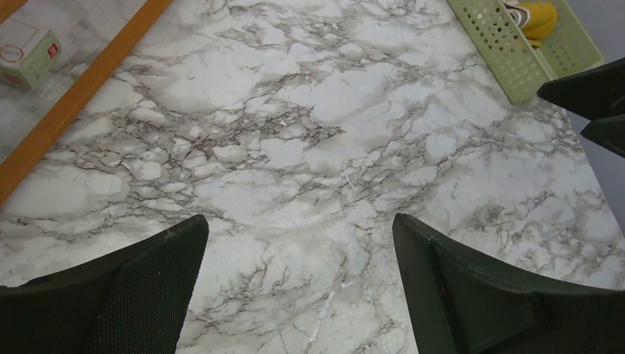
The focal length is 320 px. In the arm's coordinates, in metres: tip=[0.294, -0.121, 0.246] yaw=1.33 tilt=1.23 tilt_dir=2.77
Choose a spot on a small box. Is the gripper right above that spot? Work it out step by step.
Small box: pixel (29, 43)
Going straight down, the gripper lands at: (233, 262)
Gap right in the image ≈ -0.211 m
Gap up in the image ≈ 0.189 m
Image right, in the arm's axes = (cos(yaw), sin(yaw)) = (cos(1.33), sin(1.33)) = (0.238, 0.971)
Image up, in the arm's axes = (-sin(yaw), cos(yaw)) = (-0.971, 0.238)
Move = gap right × image right + gap up × image up = -0.211 × (0.238, 0.971) + 0.189 × (-0.971, 0.238) = (-0.234, -0.160) m
New position = tip + move = (0.294, -0.121) + (-0.234, -0.160) = (0.060, -0.281) m
Length of the move = √((-0.234)² + (-0.160)²) = 0.283 m
Lined up (within 0.02 m)? 0.283 ≥ 0.02, so no
